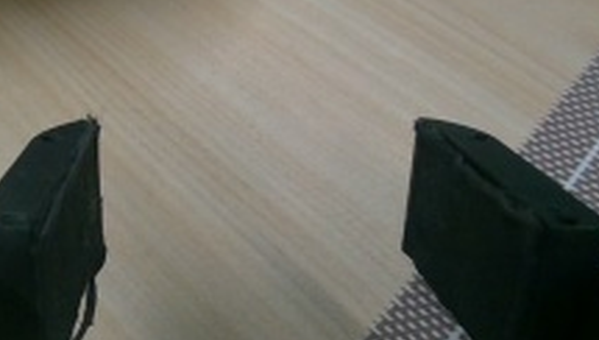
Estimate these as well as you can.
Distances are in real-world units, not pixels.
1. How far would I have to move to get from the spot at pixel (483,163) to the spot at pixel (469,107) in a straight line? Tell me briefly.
Estimated: 7.6 centimetres.
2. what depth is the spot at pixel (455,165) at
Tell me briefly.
The camera is 8.7 centimetres from the spot at pixel (455,165).
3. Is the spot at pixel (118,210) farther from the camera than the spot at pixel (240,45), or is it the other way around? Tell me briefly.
The spot at pixel (240,45) is further away.
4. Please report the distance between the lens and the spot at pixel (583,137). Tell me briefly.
Somewhere near 15.5 centimetres.
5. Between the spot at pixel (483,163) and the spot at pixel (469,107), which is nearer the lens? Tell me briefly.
The spot at pixel (483,163) is closer.
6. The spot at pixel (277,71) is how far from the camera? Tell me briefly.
I'd estimate 16.0 centimetres.
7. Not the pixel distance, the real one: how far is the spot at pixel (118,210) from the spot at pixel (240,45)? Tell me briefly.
5.7 centimetres or so.
